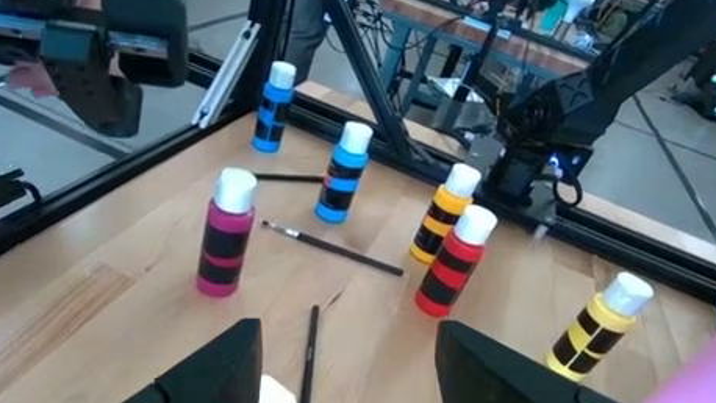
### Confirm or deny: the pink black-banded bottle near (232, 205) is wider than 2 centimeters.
Yes

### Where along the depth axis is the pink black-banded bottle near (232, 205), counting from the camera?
35.2 centimeters

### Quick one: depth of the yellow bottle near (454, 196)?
46.3 centimeters

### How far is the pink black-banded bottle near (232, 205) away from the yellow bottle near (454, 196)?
21.7 centimeters

